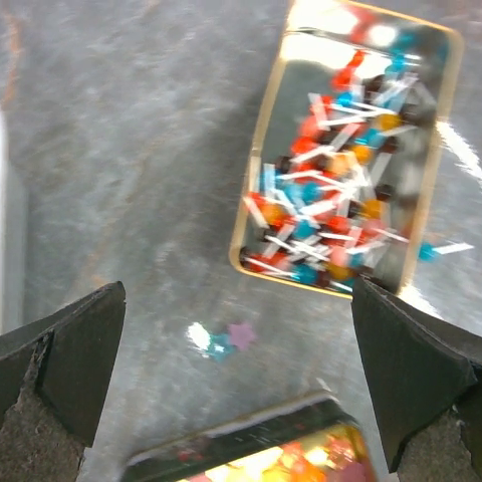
The side of the gripper that the shiny gold-rimmed tin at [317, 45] is on is the right.
The fingertips would come level with the shiny gold-rimmed tin after a forward move of 9 inches.
